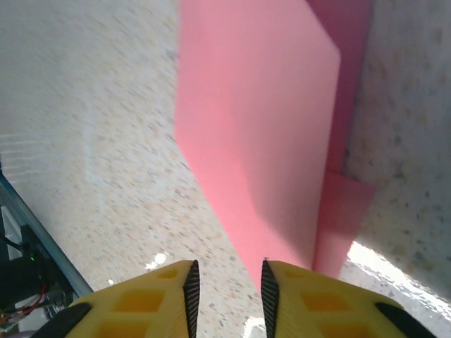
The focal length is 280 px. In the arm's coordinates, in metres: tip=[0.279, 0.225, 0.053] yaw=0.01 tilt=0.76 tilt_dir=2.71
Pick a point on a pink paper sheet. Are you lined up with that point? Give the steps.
Pink paper sheet: pixel (258, 63)
Spot straight below the gripper: (290, 237)
Offset right in the picture ≈ -0.015 m
Offset up in the picture ≈ 0.076 m
Picture right, in the arm's axes = (cos(yaw), sin(yaw)) = (cos(0.01), sin(0.01)) = (1.000, 0.010)
Picture up, in the arm's axes = (-sin(yaw), cos(yaw)) = (-0.010, 1.000)
Move = offset right * picture right + offset up * picture up = -0.015 * (1.000, 0.010) + 0.076 * (-0.010, 1.000) = (-0.016, 0.076) m
Goal = tip + move = (0.279, 0.225) + (-0.016, 0.076) = (0.263, 0.301) m
Distance to move = sqrt((-0.016)^2 + 0.076^2) = 0.078 m
Lined up (within 0.02 m)? 0.078 >= 0.02, so no
